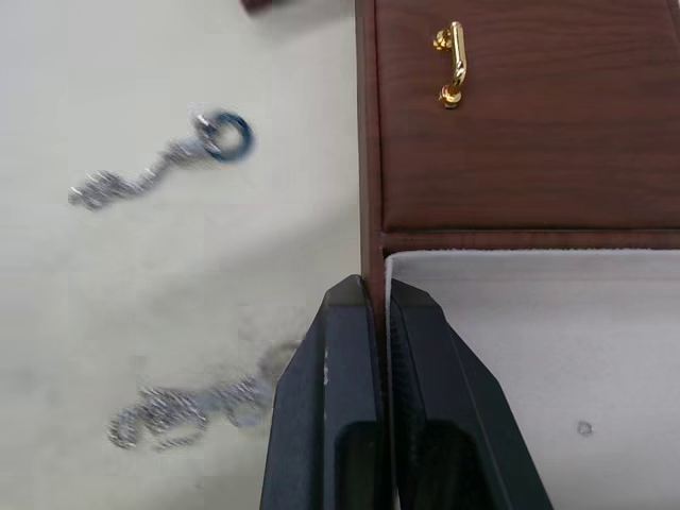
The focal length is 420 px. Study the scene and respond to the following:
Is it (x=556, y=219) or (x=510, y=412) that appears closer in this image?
(x=510, y=412)

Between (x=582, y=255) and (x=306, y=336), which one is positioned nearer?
(x=306, y=336)

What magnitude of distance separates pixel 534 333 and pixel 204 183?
140mm

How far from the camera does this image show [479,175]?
0.287 ft

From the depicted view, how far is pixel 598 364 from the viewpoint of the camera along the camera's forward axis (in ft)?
0.330

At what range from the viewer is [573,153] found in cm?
9.1

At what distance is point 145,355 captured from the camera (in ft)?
0.509

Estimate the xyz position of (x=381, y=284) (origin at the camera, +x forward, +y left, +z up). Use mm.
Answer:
(86, -9, -6)

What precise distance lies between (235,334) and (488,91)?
0.387ft

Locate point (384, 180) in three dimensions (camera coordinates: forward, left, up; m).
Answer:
(0.089, -0.010, 0.016)

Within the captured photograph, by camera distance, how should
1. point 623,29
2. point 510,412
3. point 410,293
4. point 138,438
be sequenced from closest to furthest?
1. point 510,412
2. point 410,293
3. point 623,29
4. point 138,438

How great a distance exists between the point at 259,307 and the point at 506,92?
0.111 metres

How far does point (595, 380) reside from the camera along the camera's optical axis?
0.329 feet

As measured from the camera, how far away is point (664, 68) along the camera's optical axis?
0.101 meters

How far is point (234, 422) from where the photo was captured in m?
0.147

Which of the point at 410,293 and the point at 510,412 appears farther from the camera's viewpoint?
the point at 410,293

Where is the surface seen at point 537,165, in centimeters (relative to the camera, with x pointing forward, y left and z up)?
(8.9, -4.4, 1.9)

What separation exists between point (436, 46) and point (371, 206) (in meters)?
0.043

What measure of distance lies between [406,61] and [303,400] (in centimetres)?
7.7

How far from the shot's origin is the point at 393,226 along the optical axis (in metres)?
0.086

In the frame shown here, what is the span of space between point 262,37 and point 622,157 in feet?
0.560

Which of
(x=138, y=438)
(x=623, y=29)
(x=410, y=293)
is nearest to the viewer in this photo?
(x=410, y=293)

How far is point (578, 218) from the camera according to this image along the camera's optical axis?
87mm
